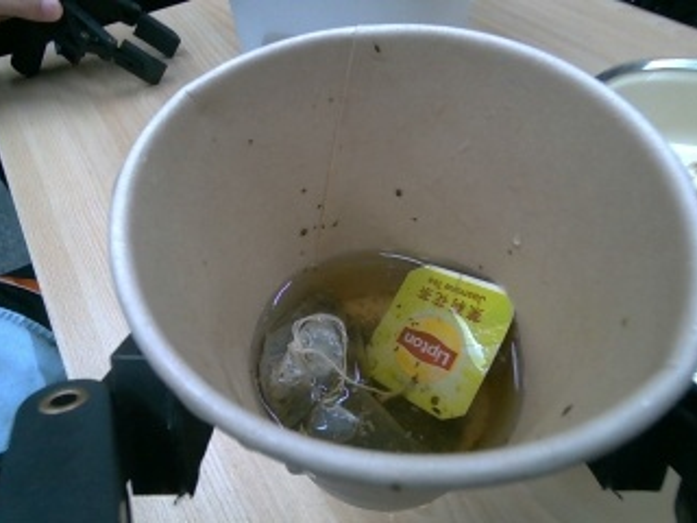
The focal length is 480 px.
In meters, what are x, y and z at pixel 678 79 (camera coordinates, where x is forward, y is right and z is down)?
(0.179, 0.123, -0.068)

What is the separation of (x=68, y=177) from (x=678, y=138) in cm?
37.7

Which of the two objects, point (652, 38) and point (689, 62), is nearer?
point (689, 62)

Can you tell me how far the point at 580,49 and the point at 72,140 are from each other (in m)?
0.457

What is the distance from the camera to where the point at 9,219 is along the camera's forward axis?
1250 millimetres

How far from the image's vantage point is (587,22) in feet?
1.563

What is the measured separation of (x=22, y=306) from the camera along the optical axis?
0.348 m

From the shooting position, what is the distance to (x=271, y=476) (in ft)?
0.696

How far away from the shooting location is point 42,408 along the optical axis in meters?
0.059

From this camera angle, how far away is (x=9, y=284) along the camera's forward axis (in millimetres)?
362

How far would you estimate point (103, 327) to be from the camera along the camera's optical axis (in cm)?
26.4

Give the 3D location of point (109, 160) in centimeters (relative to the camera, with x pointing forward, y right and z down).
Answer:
(36.2, -18.6, -7.9)

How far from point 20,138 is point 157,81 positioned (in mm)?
123

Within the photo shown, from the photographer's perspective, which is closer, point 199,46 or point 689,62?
point 689,62

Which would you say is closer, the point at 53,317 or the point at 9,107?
the point at 53,317

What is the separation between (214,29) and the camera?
0.499 m

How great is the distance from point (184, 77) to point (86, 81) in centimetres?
9.4
